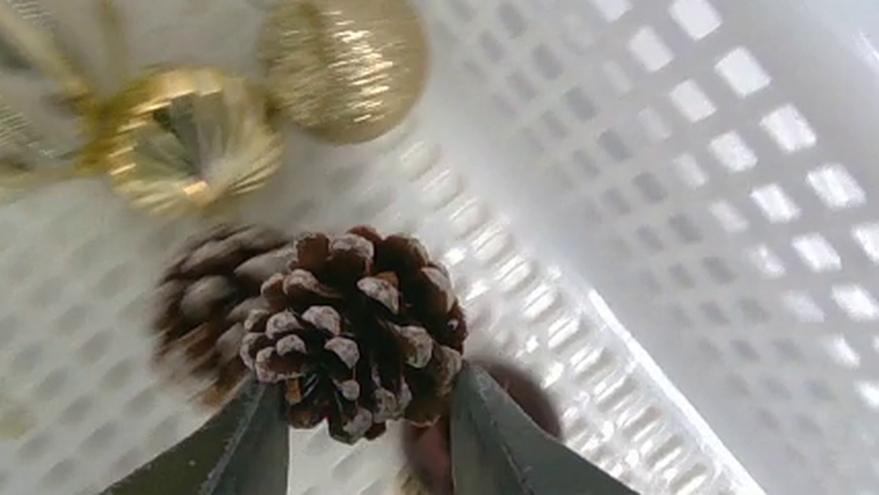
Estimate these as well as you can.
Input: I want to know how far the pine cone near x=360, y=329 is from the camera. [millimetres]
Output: ~139 mm.
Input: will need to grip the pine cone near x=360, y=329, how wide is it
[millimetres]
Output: ~37 mm.
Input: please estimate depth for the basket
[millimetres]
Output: ~135 mm.
